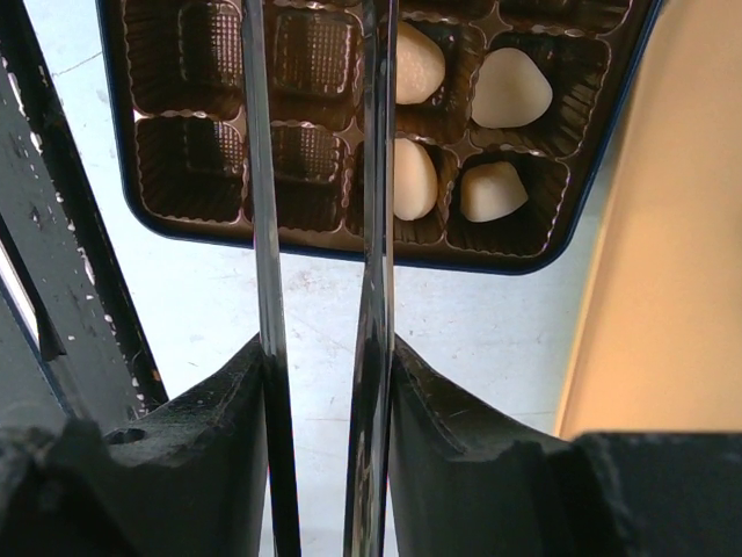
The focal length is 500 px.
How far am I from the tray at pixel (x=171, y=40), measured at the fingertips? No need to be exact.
~144 mm
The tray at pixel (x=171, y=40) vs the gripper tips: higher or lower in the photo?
higher
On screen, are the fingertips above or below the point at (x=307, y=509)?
above
